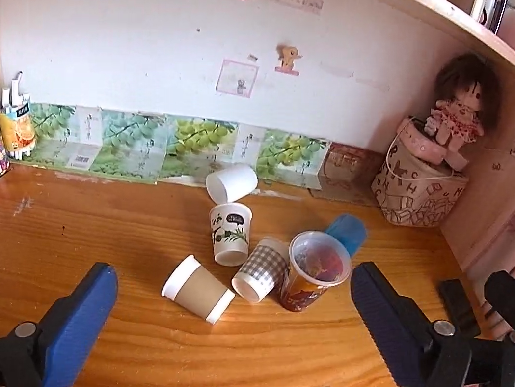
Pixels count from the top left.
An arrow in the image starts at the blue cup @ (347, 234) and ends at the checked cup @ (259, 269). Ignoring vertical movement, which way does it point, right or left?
left
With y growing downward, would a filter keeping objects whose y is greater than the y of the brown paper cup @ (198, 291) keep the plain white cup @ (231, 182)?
no
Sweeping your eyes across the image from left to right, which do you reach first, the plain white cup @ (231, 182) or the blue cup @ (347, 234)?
the plain white cup
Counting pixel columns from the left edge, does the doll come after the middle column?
yes
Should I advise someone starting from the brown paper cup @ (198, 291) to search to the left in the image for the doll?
no
